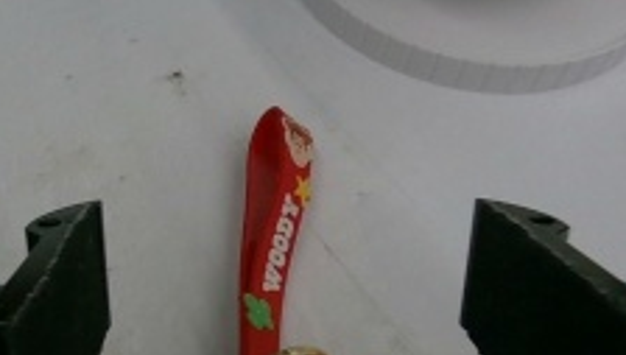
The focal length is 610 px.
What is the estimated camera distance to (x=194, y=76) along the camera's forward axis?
0.243 metres

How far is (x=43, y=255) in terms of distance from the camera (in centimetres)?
7.8

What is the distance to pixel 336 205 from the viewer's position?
217mm

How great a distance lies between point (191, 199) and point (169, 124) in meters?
0.035

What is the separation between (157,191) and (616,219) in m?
0.161

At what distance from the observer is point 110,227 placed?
201 millimetres

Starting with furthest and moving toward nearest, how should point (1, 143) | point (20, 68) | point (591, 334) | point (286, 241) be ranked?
point (20, 68), point (1, 143), point (286, 241), point (591, 334)

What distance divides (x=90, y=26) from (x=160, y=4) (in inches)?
1.26

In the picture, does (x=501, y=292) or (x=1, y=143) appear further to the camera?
(x=1, y=143)

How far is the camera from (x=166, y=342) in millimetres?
182

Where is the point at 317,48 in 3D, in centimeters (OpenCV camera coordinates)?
(0.1, -5.3, 25.8)

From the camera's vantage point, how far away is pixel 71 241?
82 millimetres

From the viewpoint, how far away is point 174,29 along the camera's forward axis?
0.840ft

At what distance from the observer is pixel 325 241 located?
0.684 ft

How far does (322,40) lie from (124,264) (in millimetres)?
127

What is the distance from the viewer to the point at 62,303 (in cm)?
7.6

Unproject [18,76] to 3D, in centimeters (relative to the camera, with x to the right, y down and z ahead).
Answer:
(-11.9, -4.1, 23.3)

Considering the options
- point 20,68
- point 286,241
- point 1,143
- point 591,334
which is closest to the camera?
point 591,334

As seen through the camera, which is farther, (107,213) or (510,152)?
(510,152)

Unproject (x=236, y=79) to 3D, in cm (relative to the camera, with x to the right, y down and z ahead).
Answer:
(-3.1, -3.9, 24.4)

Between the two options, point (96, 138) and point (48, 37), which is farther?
point (48, 37)

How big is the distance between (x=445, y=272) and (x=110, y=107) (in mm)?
137

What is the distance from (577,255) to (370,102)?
16.3 cm
